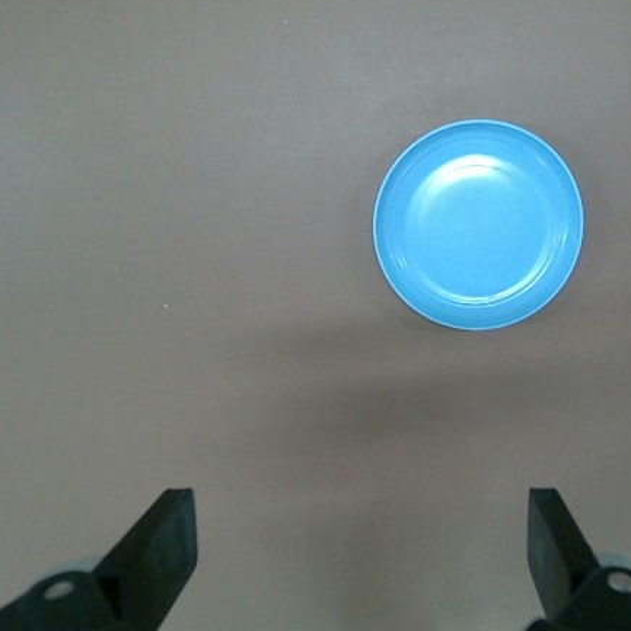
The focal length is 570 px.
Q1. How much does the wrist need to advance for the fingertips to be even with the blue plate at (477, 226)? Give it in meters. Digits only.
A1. 0.393

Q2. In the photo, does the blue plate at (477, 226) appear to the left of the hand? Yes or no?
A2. No

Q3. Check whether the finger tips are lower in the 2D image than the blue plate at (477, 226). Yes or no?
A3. Yes

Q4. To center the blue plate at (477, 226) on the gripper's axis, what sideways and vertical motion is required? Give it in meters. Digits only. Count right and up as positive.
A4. 0.085, 0.087

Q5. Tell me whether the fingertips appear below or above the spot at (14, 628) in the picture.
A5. Above

